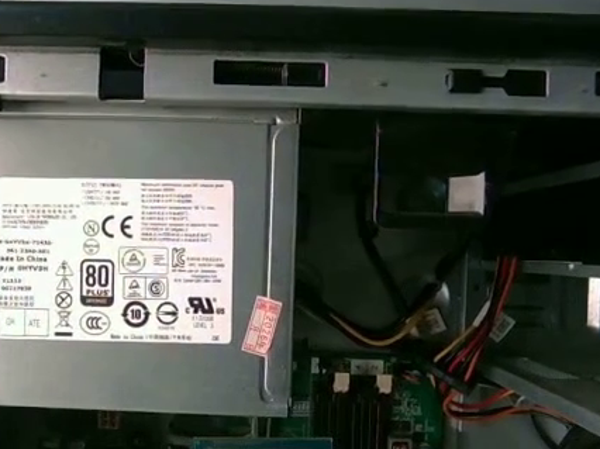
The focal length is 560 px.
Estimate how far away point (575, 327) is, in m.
0.287
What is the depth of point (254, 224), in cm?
14.4
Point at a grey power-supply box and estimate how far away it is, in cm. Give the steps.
Location: (88, 259)
Edges: (50, 405), (59, 114)
Span in pixels = √((59 - 50)² + (405 - 114)²) = 291 px
Actual span ≈ 7.7 cm
Distance = focal length · actual span / span in pixels = 560 · 7.7 / 291 = 14.8 cm
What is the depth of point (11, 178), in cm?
14.6
